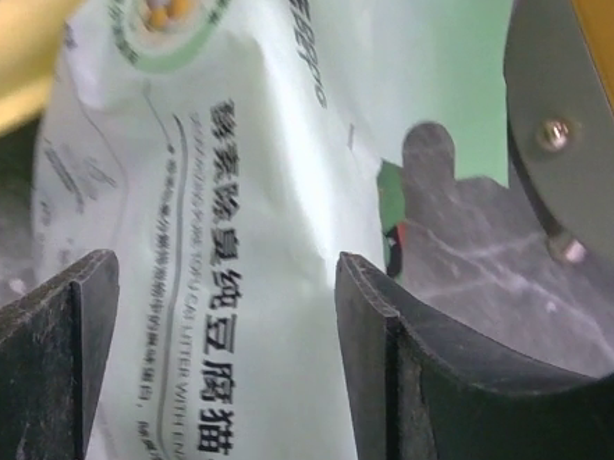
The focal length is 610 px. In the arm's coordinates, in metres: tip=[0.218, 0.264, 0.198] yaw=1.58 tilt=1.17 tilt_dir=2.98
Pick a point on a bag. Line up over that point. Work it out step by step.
Bag: at (280, 35)
Spot straight below the gripper: (183, 284)
Offset right in the image: about 0.020 m
Offset up in the image: about 0.074 m
Image right, in the arm's axes = (cos(yaw), sin(yaw)) = (cos(1.58), sin(1.58)) = (-0.009, 1.000)
Image up, in the arm's axes = (-sin(yaw), cos(yaw)) = (-1.000, -0.009)
Move = offset right * image right + offset up * image up = 0.020 * (-0.009, 1.000) + 0.074 * (-1.000, -0.009) = (-0.074, 0.019) m
Goal = tip + move = (0.218, 0.264) + (-0.074, 0.019) = (0.144, 0.283) m
Distance to move = sqrt((-0.074)^2 + 0.019^2) = 0.076 m
Lined up before the move (within 0.02 m)? 0.076 >= 0.02, so no
